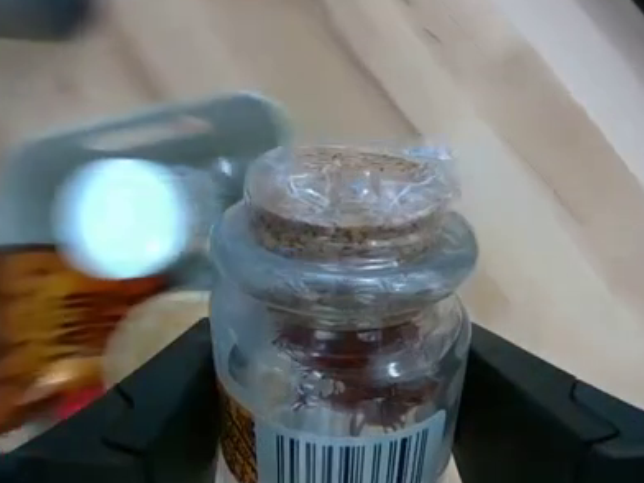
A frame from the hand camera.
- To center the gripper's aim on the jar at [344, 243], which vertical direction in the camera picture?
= up
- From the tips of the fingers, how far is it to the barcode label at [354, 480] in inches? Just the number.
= 1.4
